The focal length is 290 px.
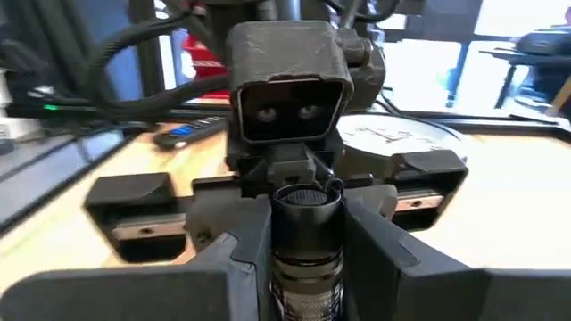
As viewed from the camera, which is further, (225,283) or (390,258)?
(390,258)

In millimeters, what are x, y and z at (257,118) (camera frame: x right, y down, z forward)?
(-11, -19, 124)

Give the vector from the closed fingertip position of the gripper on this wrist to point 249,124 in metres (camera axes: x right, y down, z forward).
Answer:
(-0.026, -0.035, 0.017)

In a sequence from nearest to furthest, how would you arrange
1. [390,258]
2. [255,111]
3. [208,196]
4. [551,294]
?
[551,294] < [390,258] < [255,111] < [208,196]

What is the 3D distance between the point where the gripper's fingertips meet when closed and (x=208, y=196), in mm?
60

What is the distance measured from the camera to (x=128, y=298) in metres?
0.035

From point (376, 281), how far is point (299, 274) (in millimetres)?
30

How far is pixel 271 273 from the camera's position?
94 mm

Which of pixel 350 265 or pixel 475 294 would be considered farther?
pixel 350 265

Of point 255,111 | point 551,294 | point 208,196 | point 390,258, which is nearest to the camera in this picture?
point 551,294

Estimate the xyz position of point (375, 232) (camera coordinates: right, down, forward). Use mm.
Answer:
(24, 18, 74)

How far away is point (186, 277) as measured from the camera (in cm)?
3.5

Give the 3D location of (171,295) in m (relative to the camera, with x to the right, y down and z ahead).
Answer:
(-0.014, 0.016, 0.035)

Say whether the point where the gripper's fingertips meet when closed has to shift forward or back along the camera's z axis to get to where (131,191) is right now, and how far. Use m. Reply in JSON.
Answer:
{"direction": "forward", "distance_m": 0.042}

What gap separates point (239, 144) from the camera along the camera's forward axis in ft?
0.463

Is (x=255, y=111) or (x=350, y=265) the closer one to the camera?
(x=350, y=265)

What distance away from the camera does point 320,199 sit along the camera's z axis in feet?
0.305

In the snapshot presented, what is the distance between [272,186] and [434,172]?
0.302 feet

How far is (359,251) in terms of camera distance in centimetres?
7.7

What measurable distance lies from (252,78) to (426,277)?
8.3cm

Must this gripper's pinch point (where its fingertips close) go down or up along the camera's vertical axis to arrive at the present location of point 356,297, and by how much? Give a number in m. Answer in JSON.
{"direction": "down", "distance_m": 0.020}

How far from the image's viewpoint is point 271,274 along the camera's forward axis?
9.4 cm

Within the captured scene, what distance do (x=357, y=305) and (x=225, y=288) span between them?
59 millimetres

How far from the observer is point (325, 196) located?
0.313ft

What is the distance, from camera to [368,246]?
7.1cm

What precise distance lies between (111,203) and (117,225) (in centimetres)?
1.5

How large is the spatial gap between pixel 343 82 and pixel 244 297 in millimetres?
88
